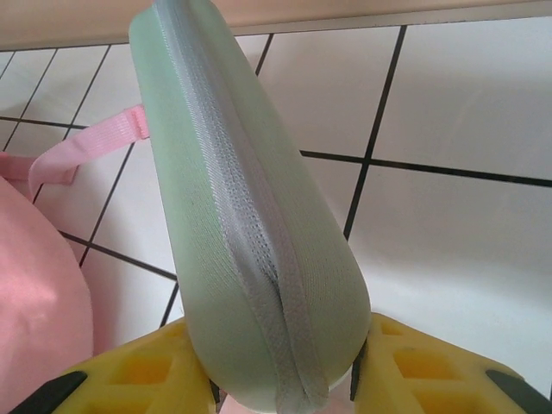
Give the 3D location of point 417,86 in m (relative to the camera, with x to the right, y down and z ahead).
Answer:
(0.085, -0.074, 0.203)

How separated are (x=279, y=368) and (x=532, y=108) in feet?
0.621

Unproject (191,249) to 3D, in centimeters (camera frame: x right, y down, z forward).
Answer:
(-1.9, 0.9, 7.7)

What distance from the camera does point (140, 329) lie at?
8.88 inches

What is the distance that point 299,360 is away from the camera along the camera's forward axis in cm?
6.6

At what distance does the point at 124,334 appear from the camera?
23.0 centimetres

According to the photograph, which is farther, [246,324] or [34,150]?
[34,150]

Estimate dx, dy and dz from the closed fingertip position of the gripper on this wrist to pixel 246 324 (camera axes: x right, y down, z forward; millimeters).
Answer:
(-8, -12, -25)

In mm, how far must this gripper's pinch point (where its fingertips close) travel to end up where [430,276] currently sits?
105

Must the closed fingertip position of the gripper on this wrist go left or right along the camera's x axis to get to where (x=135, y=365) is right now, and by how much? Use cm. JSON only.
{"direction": "left", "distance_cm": 3.0}

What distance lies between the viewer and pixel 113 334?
23.3 centimetres

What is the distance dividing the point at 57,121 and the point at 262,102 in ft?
1.139

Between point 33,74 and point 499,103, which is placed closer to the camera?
point 499,103

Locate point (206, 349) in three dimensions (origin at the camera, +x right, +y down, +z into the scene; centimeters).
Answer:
(-1.4, 2.9, 7.0)

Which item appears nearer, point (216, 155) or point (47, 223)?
point (216, 155)

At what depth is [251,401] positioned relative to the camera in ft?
0.228

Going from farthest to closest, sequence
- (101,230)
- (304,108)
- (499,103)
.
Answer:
(101,230), (304,108), (499,103)

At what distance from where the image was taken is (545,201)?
15.8 centimetres

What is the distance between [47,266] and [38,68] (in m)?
0.304

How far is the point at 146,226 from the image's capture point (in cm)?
25.4

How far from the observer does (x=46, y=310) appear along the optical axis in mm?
224

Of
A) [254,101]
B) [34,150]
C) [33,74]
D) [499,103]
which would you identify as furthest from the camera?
[33,74]

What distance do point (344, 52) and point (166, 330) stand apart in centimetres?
21.9

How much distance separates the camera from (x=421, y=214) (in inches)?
7.04

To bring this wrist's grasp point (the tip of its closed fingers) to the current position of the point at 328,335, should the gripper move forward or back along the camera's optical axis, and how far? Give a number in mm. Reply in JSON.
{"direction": "back", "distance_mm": 25}

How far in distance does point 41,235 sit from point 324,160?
207mm

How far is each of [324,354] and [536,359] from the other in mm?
129
